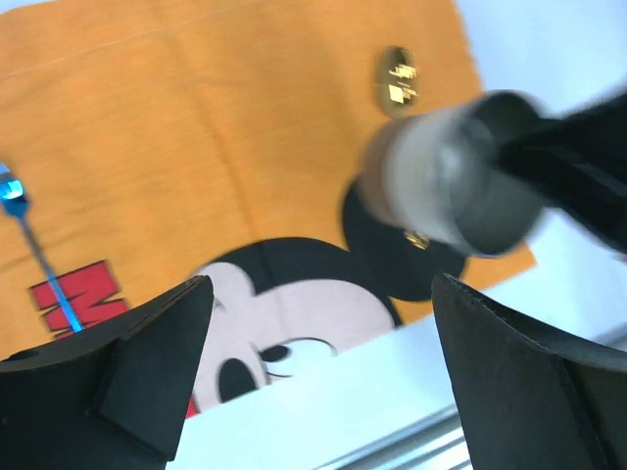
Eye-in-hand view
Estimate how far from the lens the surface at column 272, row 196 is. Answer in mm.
385 millimeters
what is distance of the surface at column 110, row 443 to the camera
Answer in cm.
8.0 centimeters
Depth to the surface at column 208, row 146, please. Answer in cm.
37.1 centimeters
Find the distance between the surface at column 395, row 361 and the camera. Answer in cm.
42.1 centimeters
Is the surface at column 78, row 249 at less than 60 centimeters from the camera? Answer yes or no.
yes
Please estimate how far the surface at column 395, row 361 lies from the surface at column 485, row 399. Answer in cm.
33.7 centimeters
